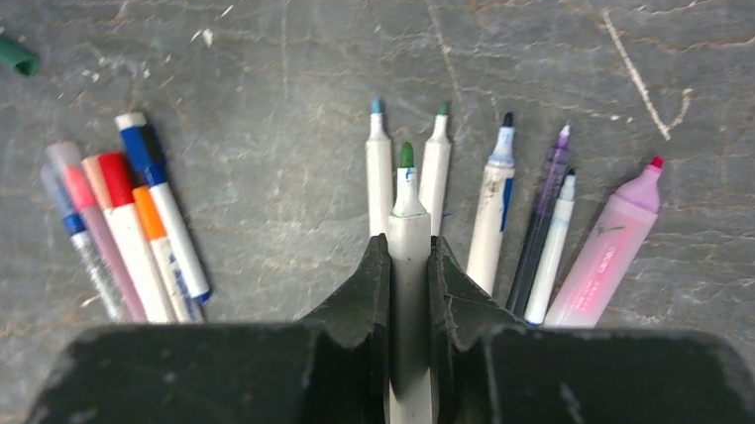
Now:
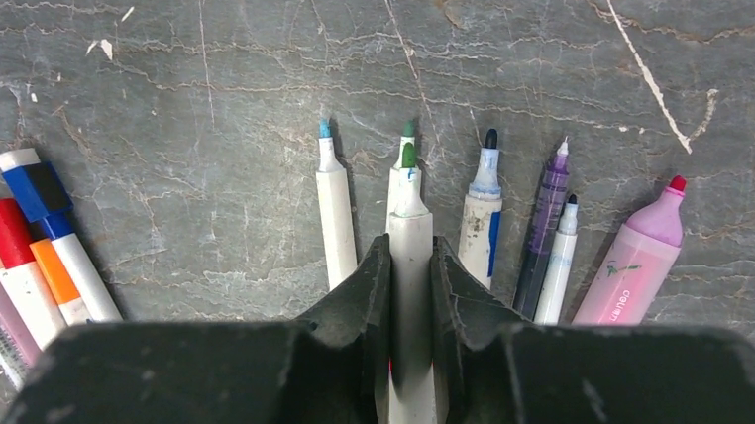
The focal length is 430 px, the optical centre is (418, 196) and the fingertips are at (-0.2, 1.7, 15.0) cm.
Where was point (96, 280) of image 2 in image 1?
[180, 224]
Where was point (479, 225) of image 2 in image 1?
[495, 187]
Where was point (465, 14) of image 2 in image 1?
[492, 21]
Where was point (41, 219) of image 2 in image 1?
[143, 169]
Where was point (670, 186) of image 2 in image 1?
[650, 164]
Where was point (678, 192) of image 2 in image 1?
[656, 169]
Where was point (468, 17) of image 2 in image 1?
[494, 24]
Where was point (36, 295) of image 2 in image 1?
[134, 230]
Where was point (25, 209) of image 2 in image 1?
[131, 161]
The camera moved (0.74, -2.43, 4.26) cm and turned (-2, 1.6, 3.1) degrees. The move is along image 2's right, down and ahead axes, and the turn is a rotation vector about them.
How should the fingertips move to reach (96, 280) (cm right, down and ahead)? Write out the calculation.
Same point in image 1: (180, 224)
Lens distortion: small
With the camera's turn undone = (180, 224) rotated by (2, -1.6, -3.1) degrees = (166, 223)
Shift in x = 166 − 96 = 70 px
Pixels from centre = 166 − 418 = -252 px
Depth = (focal length × move right − pixels from centre × move ahead) ÷ shift = (430 × 0.74 − (-252) × 4.26) ÷ 70 = (318.2 − (-1073.52)) ÷ 70 = 1391.72 ÷ 70 = 19.9 cm
Right of the camera ≈ -15.1 cm
Down from the camera ≈ 4.0 cm
Offset = (right, down, depth) − fingertips = (-15.1, 4.0, 19.9) − (-0.2, 1.7, 15.0) = (-14.9, 2.3, 4.9) cm
Between the fingers? no
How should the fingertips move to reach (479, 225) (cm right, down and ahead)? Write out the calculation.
Same point in image 1: (495, 187)
Lens distortion: small
With the camera's turn undone = (495, 187) rotated by (2, -1.6, -3.1) degrees = (482, 168)
Shift in y = 168 − 225 = -57 px
Pixels from centre = 168 − 196 = -28 px
Depth = (focal length × move down − pixels from centre × move ahead) ÷ shift = (430 × (-2.43) − (-28) × 4.26) ÷ (-57) = (-1044.9 − (-119.28)) ÷ (-57) = -925.62 ÷ (-57) = 16.2 cm
Right of the camera = (x − centre x) × depth ÷ focal length = (479 − 418) × 16.2 ÷ 430 = 2.3 cm
Down from the camera = (y − centre y) × depth ÷ focal length = (225 − 196) × 16.2 ÷ 430 = 1.1 cm
Offset = (right, down, depth) − fingertips = (2.3, 1.1, 16.2) − (-0.2, 1.7, 15.0) = (2.5, -0.6, 1.2) cm
Between the fingers? maybe
